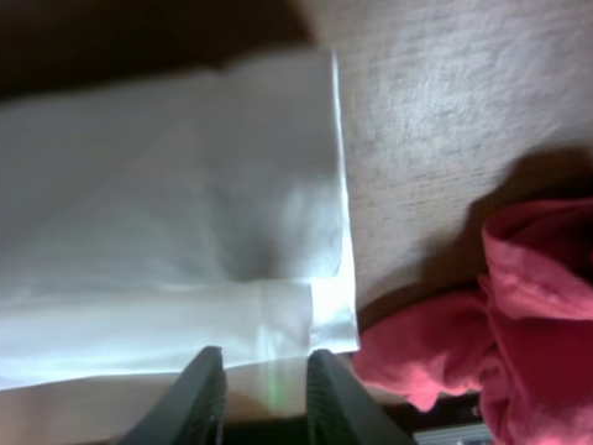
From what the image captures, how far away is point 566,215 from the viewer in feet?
0.429

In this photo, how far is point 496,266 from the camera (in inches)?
5.30

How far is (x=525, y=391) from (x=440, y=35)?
12.1 centimetres

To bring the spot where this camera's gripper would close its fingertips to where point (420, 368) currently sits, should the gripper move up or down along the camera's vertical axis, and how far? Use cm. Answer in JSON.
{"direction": "down", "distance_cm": 2.6}

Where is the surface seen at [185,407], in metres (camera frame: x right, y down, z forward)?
(-0.018, 0.030, 0.063)

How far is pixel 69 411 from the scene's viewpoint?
9.38 inches

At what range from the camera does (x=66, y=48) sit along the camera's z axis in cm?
7.5

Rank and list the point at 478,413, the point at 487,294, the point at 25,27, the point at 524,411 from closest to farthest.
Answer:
the point at 25,27
the point at 524,411
the point at 487,294
the point at 478,413

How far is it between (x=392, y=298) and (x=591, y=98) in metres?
0.098

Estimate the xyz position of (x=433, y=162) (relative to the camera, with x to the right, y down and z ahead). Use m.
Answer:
(0.038, -0.017, 0.114)

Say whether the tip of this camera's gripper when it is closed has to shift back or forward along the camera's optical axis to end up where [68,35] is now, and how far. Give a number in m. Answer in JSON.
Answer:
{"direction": "back", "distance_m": 0.021}

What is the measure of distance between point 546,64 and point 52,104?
11.1 centimetres

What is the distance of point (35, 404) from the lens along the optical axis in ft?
0.736

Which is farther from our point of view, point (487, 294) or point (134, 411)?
point (134, 411)

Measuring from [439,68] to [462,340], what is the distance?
4.51 inches

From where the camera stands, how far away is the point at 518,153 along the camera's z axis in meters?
0.116

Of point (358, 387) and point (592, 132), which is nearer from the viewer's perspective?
point (358, 387)

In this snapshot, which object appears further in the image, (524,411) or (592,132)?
(524,411)

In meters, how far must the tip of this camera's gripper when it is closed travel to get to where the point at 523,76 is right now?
0.091

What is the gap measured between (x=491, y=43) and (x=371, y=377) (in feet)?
0.489

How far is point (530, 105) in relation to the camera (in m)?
0.103

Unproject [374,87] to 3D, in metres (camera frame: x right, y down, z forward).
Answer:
(0.018, -0.031, 0.093)

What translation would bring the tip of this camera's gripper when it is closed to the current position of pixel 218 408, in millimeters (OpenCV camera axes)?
(-10, 8, -5)

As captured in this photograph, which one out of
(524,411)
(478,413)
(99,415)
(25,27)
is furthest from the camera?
(478,413)

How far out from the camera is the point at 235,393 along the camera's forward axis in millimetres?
242

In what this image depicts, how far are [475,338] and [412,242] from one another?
0.175 ft

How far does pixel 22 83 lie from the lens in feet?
0.261
